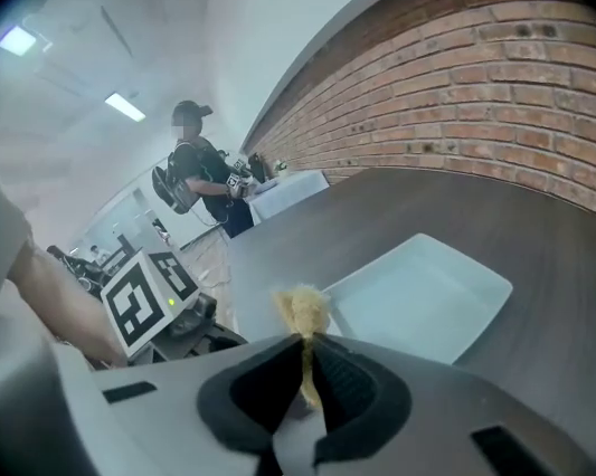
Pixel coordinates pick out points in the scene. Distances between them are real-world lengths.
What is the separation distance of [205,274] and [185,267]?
2445 mm

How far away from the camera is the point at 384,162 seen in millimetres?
735

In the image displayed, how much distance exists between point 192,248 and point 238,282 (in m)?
3.868

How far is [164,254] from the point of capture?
0.145 metres

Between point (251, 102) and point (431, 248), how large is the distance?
1968 mm

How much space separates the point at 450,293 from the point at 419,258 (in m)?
0.081

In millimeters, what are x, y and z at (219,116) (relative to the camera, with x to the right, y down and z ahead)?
(-1672, -2598, 3060)

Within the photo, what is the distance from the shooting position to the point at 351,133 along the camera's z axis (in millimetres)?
823

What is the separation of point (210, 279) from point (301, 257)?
6.821 feet

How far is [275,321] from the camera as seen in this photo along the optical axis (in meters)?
0.258

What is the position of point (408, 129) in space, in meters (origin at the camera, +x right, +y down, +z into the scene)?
(0.429, -0.441, 0.536)

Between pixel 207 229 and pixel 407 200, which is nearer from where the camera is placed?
pixel 407 200

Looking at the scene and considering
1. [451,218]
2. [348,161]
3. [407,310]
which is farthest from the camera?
[348,161]

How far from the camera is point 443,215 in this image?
305 millimetres

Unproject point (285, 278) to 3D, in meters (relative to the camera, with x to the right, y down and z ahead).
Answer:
(-0.026, 0.084, 0.340)

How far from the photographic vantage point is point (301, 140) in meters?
1.318

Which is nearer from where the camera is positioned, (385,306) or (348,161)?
(385,306)

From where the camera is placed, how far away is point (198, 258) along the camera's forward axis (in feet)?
9.411

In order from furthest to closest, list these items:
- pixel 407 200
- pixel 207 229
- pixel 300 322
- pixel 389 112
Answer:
pixel 207 229 > pixel 389 112 > pixel 407 200 > pixel 300 322

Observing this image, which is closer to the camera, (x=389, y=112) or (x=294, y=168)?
(x=389, y=112)

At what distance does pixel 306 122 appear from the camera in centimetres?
112.2

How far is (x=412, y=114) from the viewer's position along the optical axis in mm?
488

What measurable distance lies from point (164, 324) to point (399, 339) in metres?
0.234
